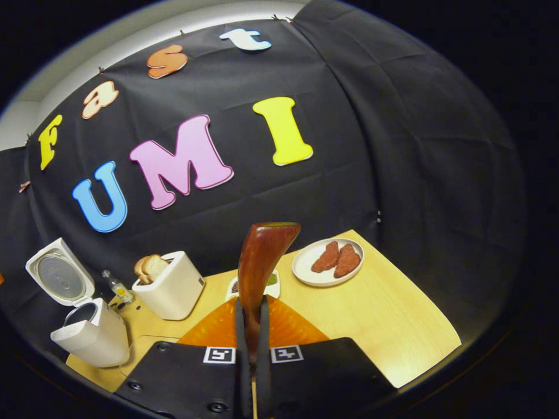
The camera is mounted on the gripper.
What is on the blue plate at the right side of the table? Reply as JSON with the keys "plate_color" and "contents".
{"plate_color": "white, not blue", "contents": "two reddish-brown pieces of food"}
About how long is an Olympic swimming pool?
An Olympic swimming pool is 50 metres long.
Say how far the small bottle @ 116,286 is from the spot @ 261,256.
77.8 centimeters
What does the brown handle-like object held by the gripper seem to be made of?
It seems to be made of polished reddish-brown wood.
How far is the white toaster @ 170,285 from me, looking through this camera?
40.0 centimeters
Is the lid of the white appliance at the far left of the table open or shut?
Its lid is open and standing up.
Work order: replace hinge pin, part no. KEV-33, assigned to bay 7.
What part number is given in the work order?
KEV-33
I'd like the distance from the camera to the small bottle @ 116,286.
46.1 centimeters
